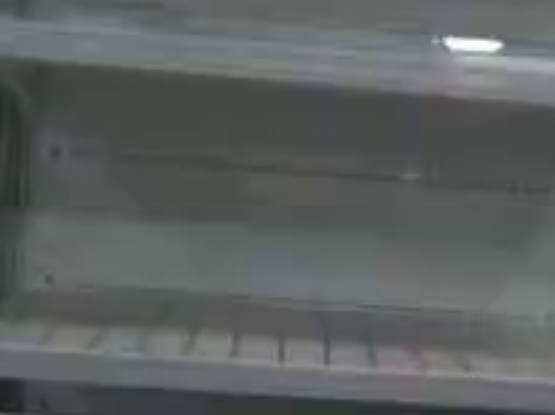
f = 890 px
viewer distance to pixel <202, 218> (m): 1.4
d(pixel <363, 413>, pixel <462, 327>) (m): 0.2
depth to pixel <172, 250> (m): 1.4
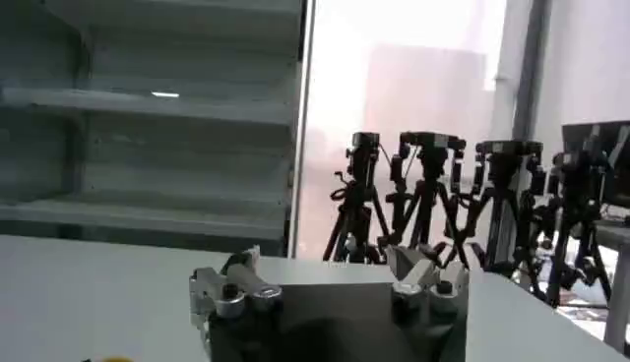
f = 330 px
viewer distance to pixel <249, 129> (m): 1.4
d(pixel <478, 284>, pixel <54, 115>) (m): 1.5
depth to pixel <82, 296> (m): 0.4
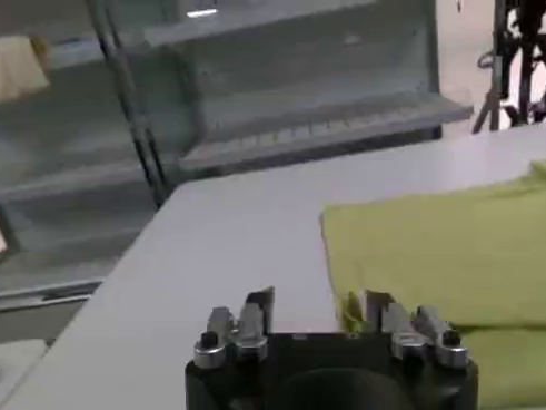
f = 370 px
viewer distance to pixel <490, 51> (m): 1.3
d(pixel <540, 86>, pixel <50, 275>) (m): 1.9
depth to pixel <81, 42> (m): 1.1
